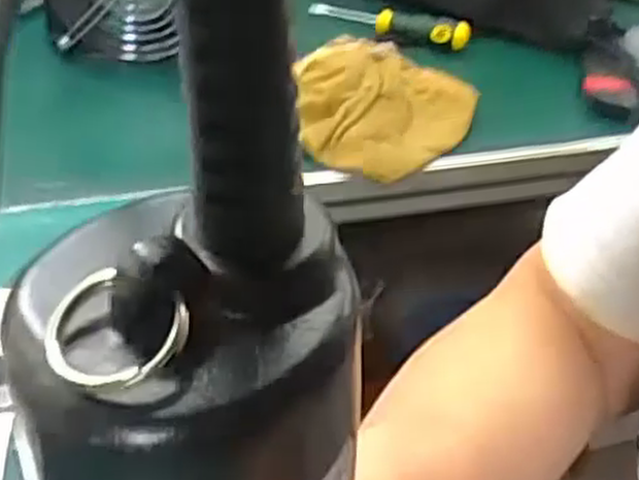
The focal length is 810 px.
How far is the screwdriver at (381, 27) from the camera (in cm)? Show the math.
Edges: (307, 9), (470, 38)
Physical span parallel to the image plane ≈ 15.4 cm
Apparent span = √((470 − 307)² + (38 − 9)²) = 166 px
Depth = focal length × physical span / apparent span = 810 × 15.4 / 166 = 75.1 cm
